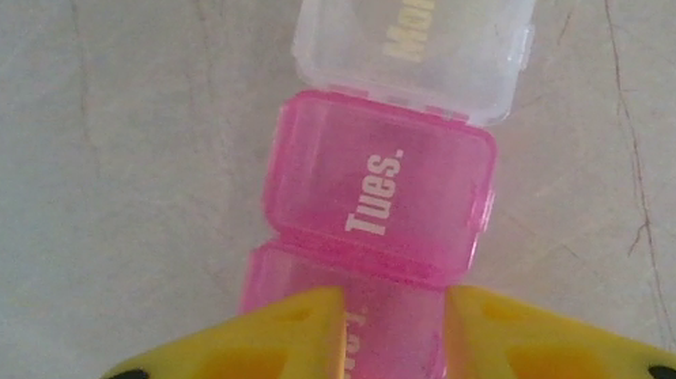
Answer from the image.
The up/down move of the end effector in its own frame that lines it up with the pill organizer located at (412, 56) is 4 centimeters up.
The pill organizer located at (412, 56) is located 5 centimeters from the end effector's fingertips.
